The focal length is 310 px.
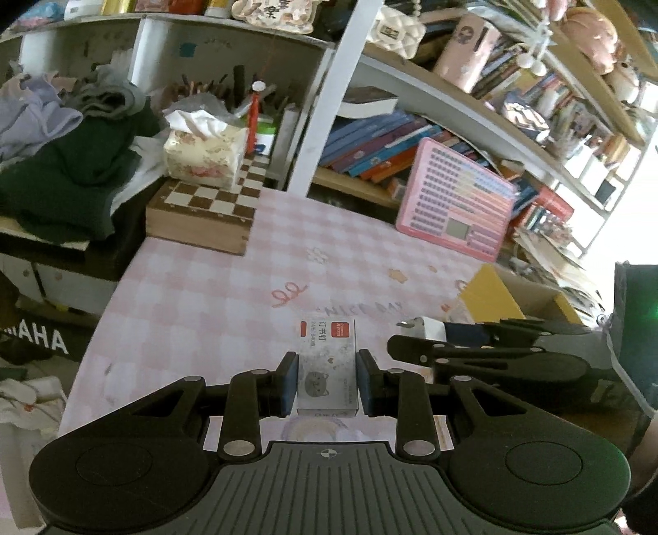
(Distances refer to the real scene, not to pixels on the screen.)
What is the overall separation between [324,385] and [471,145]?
0.710 m

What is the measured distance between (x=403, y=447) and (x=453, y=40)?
0.650 metres

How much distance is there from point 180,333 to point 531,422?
300mm

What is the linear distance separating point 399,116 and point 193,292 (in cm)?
54.8

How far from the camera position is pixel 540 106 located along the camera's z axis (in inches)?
20.66

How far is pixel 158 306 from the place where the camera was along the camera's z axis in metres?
0.292

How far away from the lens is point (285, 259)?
0.430 meters

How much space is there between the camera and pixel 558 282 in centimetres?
60.6

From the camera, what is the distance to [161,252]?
350mm

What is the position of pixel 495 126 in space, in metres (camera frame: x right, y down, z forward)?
(0.421, -0.402, 0.625)

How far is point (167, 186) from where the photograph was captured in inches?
14.89

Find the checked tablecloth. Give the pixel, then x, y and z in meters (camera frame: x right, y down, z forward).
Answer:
(197,296), at (-0.150, 0.014, 0.324)

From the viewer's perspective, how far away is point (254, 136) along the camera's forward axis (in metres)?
0.534

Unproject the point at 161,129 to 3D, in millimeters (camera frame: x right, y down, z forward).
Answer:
(-291, -266, 423)

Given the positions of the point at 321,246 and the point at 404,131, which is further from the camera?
the point at 404,131

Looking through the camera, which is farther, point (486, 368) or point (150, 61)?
point (150, 61)

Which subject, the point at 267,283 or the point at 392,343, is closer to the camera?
the point at 392,343

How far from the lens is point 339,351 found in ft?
0.488
